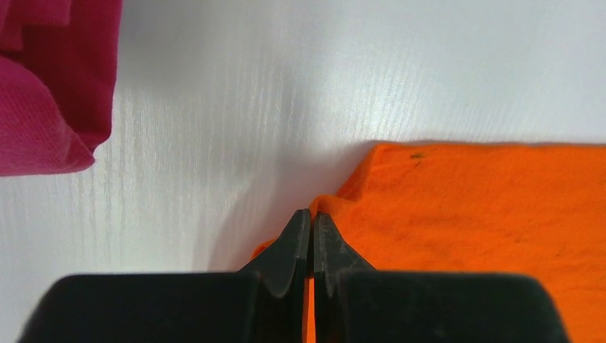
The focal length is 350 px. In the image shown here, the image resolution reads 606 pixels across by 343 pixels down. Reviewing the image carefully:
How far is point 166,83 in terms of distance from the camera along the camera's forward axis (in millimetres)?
148

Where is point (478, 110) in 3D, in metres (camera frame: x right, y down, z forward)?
(0.091, -0.032, 0.177)

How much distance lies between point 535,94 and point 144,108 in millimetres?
194

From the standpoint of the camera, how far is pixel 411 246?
0.659 feet

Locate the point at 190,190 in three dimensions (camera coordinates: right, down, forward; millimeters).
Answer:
(-54, 9, 168)

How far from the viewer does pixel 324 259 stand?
89 millimetres

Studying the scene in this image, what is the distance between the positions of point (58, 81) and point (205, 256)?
0.381 feet

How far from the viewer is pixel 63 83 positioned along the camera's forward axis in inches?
3.54

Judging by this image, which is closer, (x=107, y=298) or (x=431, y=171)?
(x=107, y=298)

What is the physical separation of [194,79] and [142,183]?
2.14 inches

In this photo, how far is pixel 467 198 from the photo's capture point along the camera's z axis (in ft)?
0.640

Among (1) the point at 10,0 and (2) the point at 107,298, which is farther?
(1) the point at 10,0

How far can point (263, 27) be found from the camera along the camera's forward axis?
146 mm

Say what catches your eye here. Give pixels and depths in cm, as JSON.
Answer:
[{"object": "orange t-shirt", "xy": [499, 215], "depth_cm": 20.4}, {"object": "magenta t-shirt", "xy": [31, 85], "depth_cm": 6.1}]

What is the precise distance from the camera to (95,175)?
0.517ft

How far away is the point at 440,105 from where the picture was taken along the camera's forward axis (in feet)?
0.566

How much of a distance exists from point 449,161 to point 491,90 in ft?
0.136

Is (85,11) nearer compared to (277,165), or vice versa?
(85,11)
